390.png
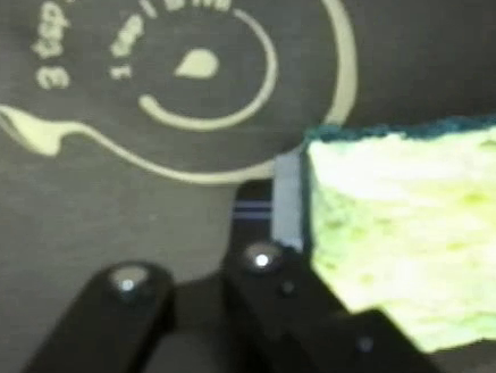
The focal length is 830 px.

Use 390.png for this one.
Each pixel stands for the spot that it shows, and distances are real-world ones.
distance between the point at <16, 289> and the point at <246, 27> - 0.091m
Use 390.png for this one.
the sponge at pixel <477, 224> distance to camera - 0.153m
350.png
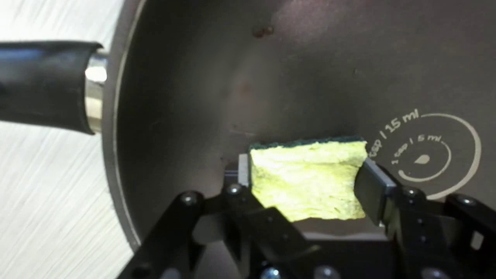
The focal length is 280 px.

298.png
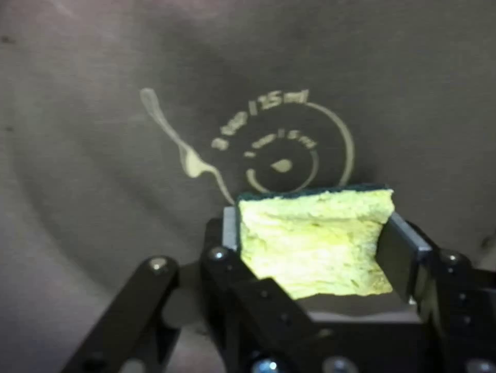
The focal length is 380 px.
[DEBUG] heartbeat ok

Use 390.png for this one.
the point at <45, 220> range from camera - 0.186m
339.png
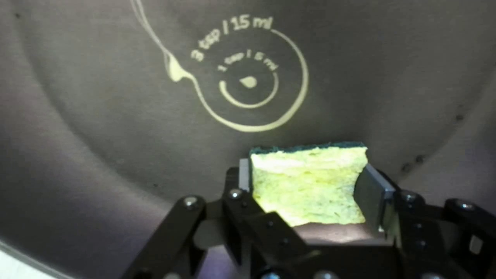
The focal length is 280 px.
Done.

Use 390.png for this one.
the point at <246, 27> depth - 0.150m
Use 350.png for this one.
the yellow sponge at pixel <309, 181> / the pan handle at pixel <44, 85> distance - 0.133m
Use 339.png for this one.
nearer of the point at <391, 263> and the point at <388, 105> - The point at <391, 263>
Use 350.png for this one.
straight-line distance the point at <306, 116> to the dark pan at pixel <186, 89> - 0.069m
